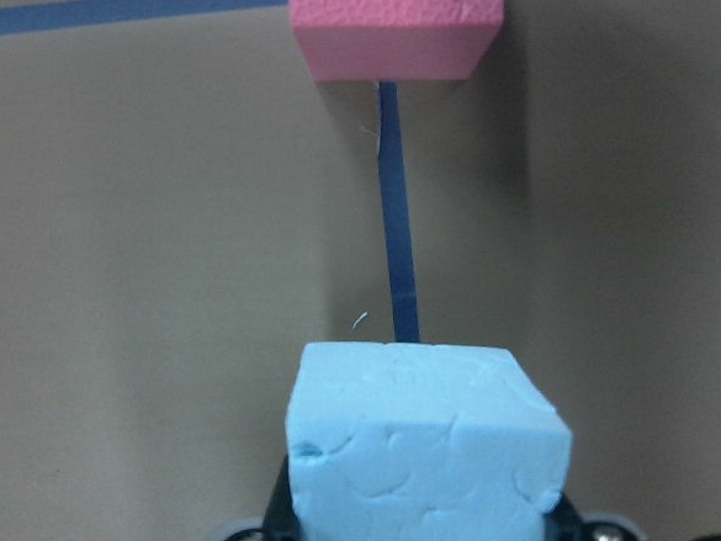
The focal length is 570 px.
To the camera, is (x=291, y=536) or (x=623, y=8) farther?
(x=623, y=8)

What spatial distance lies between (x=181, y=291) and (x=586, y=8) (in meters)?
0.188

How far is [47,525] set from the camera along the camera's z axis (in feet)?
0.760

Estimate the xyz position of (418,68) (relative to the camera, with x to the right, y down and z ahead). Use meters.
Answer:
(0.020, -0.069, 0.197)

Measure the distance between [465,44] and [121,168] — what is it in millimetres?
136

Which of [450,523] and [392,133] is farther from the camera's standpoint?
[392,133]

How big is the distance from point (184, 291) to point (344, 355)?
99mm

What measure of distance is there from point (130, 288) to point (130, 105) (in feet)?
0.231

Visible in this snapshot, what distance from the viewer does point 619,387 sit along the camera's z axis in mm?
224

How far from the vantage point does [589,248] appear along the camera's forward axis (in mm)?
220

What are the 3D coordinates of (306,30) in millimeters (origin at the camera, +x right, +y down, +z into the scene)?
(-15, -66, 159)

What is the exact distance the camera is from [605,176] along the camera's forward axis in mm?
218

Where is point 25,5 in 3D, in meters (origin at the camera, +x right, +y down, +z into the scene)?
(-0.127, -0.100, 0.217)

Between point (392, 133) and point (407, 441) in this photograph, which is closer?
point (407, 441)

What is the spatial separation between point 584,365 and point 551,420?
0.117 meters

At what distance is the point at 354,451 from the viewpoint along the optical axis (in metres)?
0.114

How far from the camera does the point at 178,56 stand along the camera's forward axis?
0.714ft

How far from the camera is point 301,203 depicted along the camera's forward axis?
221 mm

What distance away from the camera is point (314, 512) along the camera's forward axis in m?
0.115

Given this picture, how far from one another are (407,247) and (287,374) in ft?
0.225

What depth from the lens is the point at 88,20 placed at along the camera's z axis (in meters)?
0.217
